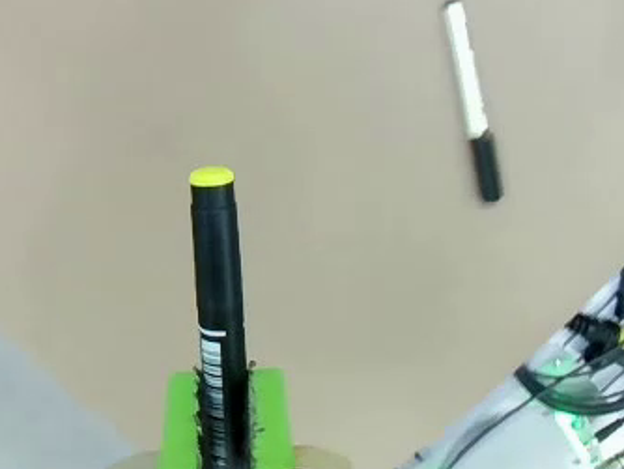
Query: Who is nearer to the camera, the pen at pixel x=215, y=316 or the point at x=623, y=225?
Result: the pen at pixel x=215, y=316
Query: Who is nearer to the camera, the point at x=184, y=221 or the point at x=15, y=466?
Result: the point at x=184, y=221
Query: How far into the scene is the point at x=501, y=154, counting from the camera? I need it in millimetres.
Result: 457 mm
